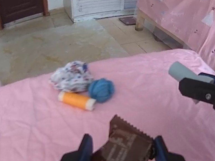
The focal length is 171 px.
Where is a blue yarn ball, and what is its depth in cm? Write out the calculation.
Location: (101, 89)
Endpoints: (90, 84), (112, 96)
Apparent size = √((112 - 90)² + (96 - 84)²) = 25 px
True size ≈ 3.7 cm
Distance = focal length × true size / apparent size = 171 × 3.7 / 25 = 25.3 cm
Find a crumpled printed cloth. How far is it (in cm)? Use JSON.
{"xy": [71, 76], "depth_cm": 24.2}
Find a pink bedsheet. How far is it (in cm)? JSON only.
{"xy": [10, 135], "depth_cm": 19.5}
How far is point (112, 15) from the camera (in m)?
2.290
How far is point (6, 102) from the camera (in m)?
0.230
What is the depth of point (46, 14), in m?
2.307
